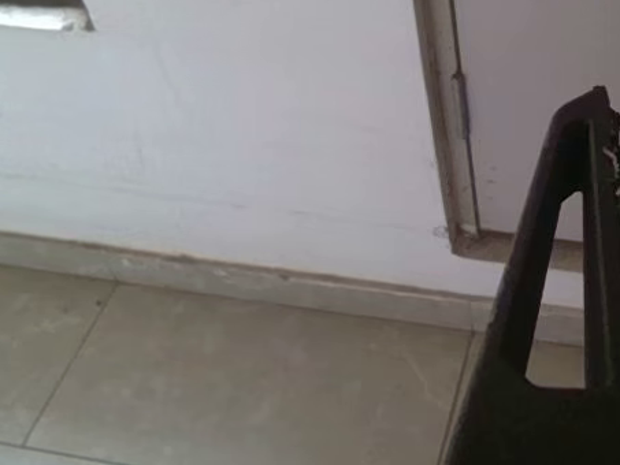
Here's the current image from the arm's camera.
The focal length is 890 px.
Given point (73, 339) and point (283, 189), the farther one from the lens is point (73, 339).
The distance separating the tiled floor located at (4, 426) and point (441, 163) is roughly 0.76 m.
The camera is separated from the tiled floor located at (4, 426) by 1.43 m.
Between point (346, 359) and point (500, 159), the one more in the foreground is point (500, 159).
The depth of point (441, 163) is 1.09 m.
